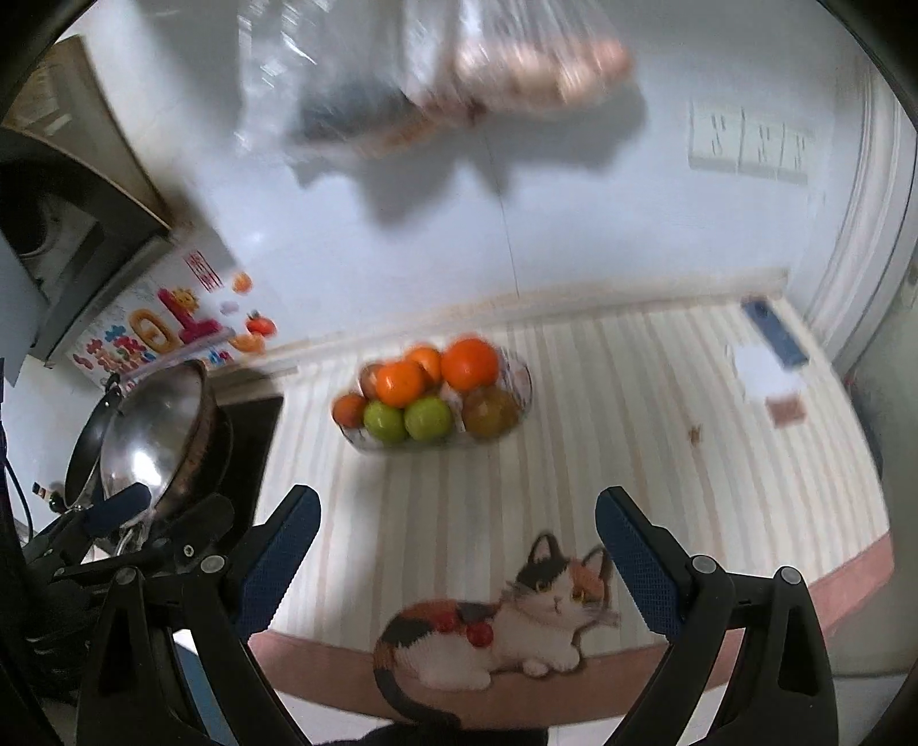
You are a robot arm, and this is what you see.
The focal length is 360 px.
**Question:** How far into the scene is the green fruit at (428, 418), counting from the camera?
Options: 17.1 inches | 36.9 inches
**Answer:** 17.1 inches

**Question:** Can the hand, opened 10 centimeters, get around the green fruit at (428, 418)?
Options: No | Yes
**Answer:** Yes

